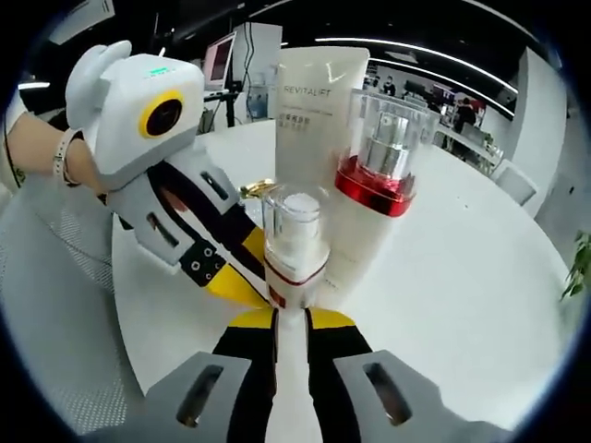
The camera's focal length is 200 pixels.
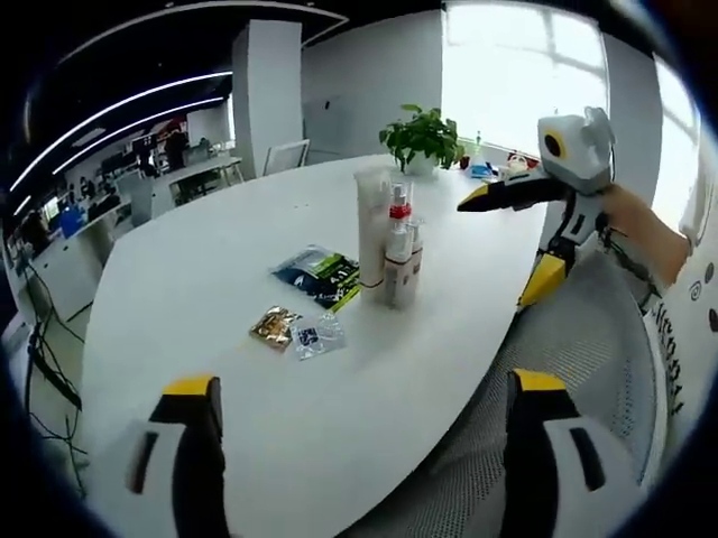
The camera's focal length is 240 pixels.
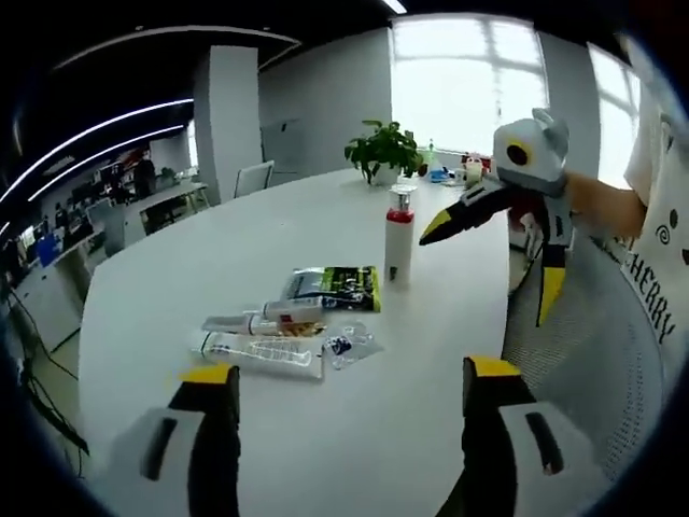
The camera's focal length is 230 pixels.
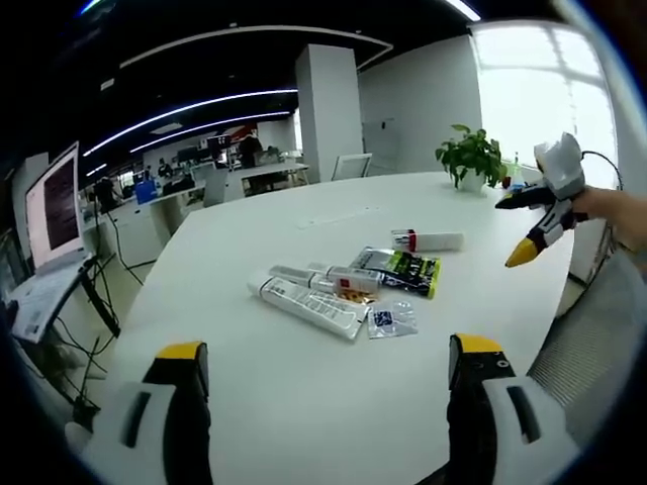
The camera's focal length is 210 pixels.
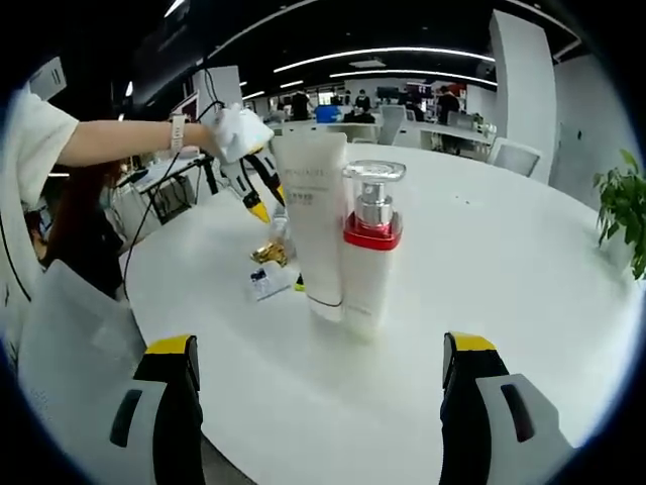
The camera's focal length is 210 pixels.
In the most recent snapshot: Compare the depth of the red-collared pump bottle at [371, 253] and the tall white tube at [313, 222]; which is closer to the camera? The red-collared pump bottle.
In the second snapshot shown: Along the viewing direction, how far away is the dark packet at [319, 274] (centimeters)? 39.6cm.
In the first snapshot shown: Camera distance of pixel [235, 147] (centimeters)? 44.9cm.
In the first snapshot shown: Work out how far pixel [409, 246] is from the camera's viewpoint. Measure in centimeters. 22.4cm.
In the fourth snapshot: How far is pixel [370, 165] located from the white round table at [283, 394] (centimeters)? 399.2cm.
